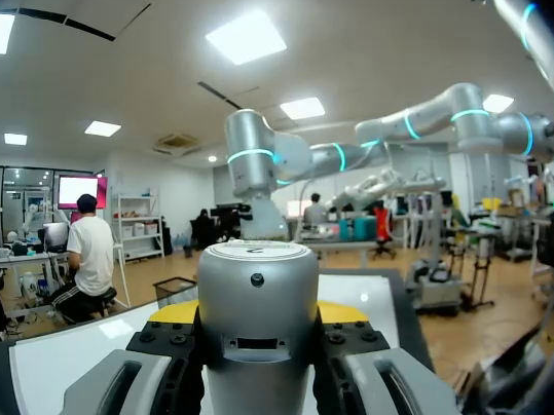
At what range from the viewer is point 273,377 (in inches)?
2.61

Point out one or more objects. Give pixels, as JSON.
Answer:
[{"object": "probe", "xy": [258, 273]}]

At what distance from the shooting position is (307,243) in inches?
66.08

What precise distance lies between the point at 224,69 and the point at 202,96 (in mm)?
660

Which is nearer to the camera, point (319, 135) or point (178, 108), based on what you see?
point (178, 108)

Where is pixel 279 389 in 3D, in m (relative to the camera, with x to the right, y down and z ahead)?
(0.002, 0.075, 0.067)

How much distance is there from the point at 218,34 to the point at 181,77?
89.8 cm

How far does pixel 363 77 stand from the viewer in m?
2.310

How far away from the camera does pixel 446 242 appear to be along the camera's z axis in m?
3.243

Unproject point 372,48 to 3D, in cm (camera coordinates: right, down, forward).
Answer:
(106.0, -169.5, 171.0)

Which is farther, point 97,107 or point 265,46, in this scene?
point 97,107

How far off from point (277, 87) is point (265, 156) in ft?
8.705

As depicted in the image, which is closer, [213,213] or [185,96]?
[185,96]

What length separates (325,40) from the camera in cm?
167.7

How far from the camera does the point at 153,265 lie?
146.22 inches

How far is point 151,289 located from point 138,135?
286.7cm

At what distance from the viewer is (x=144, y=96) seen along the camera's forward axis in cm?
225.6

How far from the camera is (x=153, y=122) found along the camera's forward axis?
3.078m
